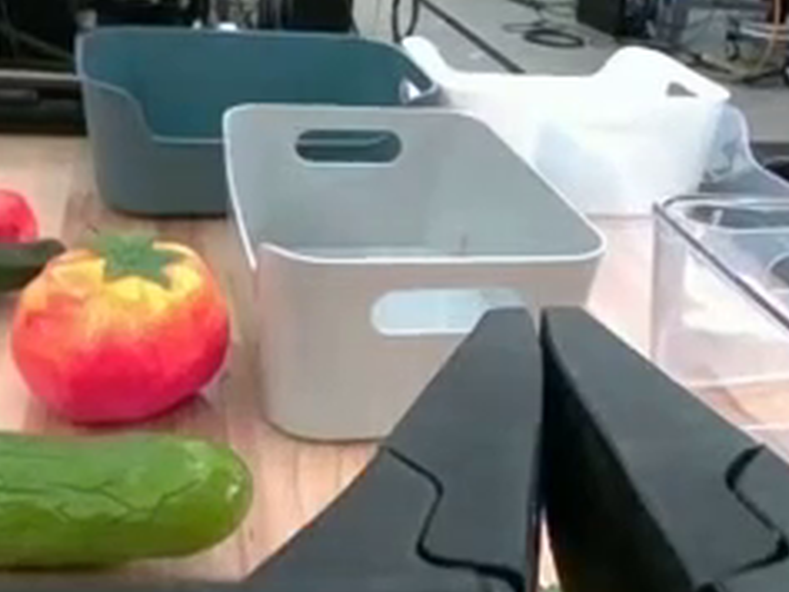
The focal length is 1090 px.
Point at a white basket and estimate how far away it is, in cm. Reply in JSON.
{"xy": [377, 201], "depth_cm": 58.5}
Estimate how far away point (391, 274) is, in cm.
39.0
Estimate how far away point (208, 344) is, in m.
0.42
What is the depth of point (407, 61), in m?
0.73
